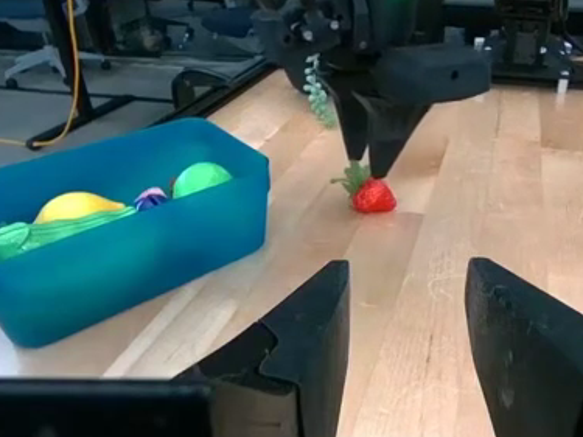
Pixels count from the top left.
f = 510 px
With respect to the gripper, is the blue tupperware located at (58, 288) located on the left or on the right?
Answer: Looks like left.
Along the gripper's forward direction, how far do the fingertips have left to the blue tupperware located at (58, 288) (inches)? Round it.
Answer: Still 6 inches.
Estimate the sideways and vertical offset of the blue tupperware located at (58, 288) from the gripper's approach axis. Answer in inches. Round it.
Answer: Move 7 inches to the left and 3 inches down.
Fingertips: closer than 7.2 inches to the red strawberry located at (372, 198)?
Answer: no
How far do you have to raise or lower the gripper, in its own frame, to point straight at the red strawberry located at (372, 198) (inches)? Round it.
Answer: The up/down move of the end effector in its own frame that lines it up with the red strawberry located at (372, 198) is 3 inches down.
